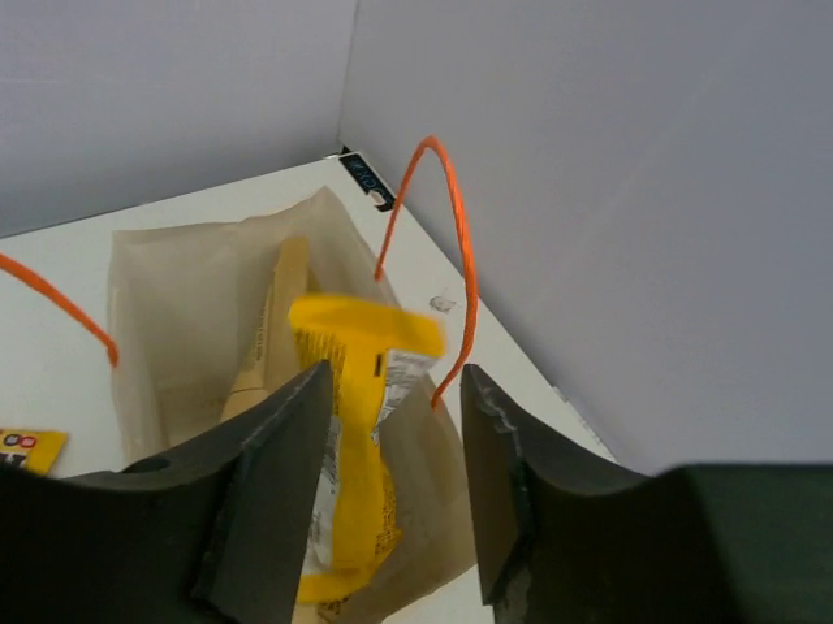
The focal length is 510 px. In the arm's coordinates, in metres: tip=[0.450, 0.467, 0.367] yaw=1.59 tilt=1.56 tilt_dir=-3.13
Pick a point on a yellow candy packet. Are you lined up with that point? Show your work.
Yellow candy packet: pixel (33, 451)
Spot straight below the gripper: (301, 584)
Gap right in the image ≈ -0.220 m
Gap up in the image ≈ 0.083 m
Image right, in the arm's axes = (cos(yaw), sin(yaw)) = (cos(1.59), sin(1.59)) = (-0.019, 1.000)
Image up, in the arm's axes = (-sin(yaw), cos(yaw)) = (-1.000, -0.019)
Move = gap right × image right + gap up × image up = -0.220 × (-0.019, 1.000) + 0.083 × (-1.000, -0.019) = (-0.079, -0.222) m
Target = tip + move = (0.450, 0.467) + (-0.079, -0.222) = (0.371, 0.245) m
Distance to move = √((-0.079)² + (-0.222)²) = 0.236 m
Lined up (within 0.02 m)? 0.236 ≥ 0.02, so no
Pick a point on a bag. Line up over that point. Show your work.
Bag: pixel (189, 285)
Spot straight below the gripper: (301, 584)
Gap right in the image ≈ -0.092 m
Gap up in the image ≈ 0.101 m
Image right, in the arm's axes = (cos(yaw), sin(yaw)) = (cos(1.59), sin(1.59)) = (-0.019, 1.000)
Image up, in the arm's axes = (-sin(yaw), cos(yaw)) = (-1.000, -0.019)
Move = gap right × image right + gap up × image up = -0.092 × (-0.019, 1.000) + 0.101 × (-1.000, -0.019) = (-0.099, -0.094) m
Target = tip + move = (0.450, 0.467) + (-0.099, -0.094) = (0.351, 0.373) m
Distance to move = √((-0.099)² + (-0.094)²) = 0.137 m
Already lined up (within 0.02 m)? 0.137 ≥ 0.02, so no
